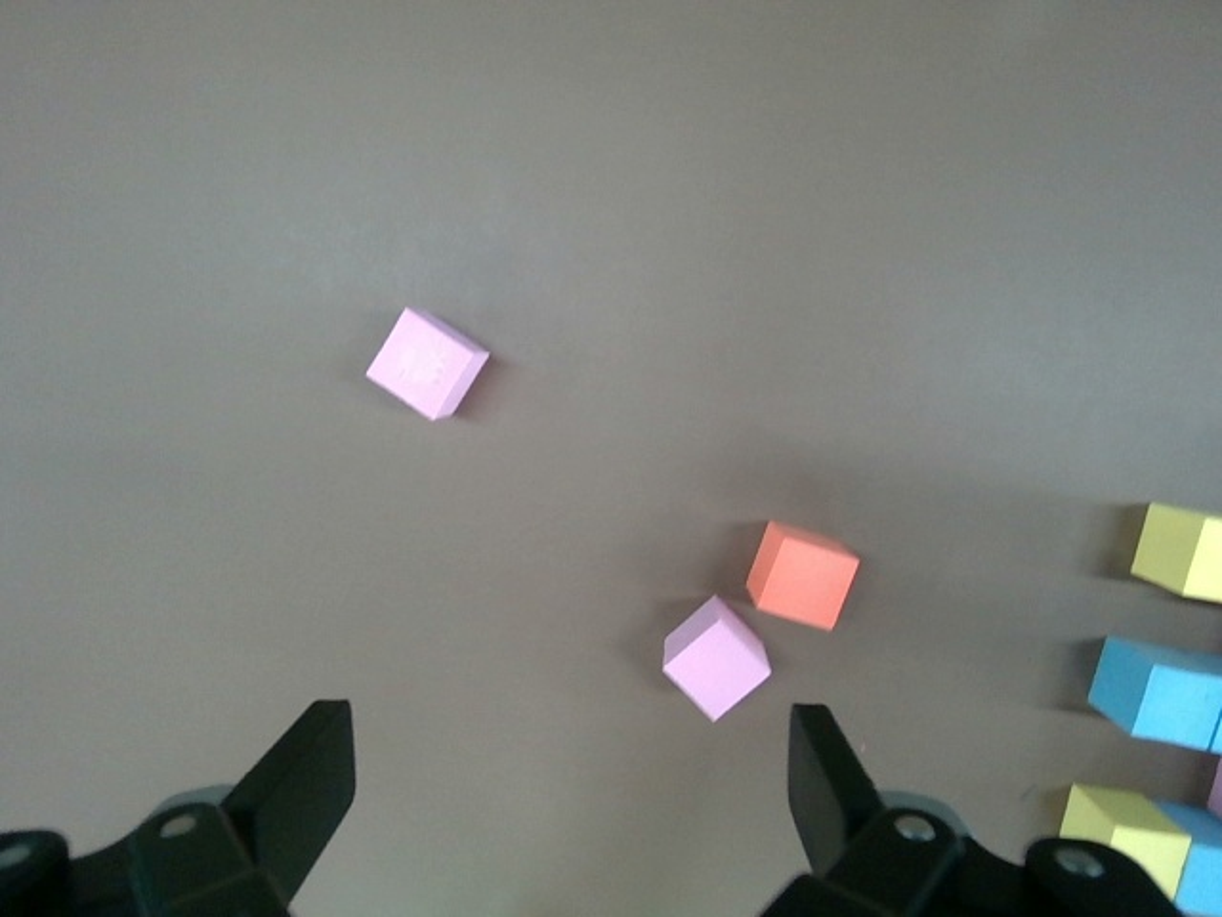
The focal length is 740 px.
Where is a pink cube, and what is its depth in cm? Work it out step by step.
Position in the image: (426, 363)
Edges: (387, 339), (466, 390)
Size in pixels = sqrt((466 - 387)^2 + (390 - 339)^2) = 94 px
Physical size: about 7.0 cm
Depth = focal length * physical size / size in pixels = 740 * 7.0 / 94 = 55.1 cm
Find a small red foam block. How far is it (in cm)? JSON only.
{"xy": [804, 572], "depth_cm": 56.8}
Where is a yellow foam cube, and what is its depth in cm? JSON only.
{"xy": [1121, 820], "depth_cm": 60.0}
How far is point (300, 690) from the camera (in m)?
0.665
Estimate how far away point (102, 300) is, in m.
0.623
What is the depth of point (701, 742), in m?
0.657
